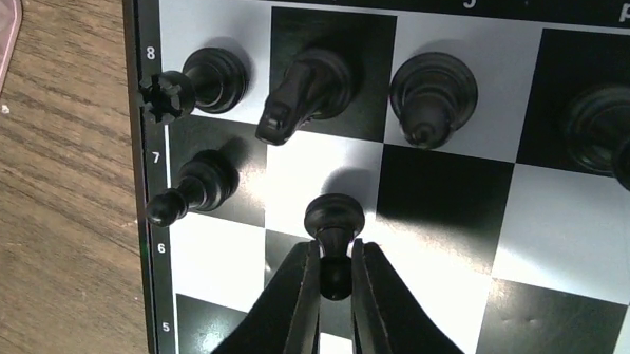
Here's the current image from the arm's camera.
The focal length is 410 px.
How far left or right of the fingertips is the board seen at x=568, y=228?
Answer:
5.6 centimetres right.
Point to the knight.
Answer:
x=309, y=91
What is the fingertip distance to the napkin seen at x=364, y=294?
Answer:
Not in this picture.
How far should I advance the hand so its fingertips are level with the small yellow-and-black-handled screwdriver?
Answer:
Not found.
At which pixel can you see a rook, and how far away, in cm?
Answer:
x=209, y=80, 10.1 centimetres
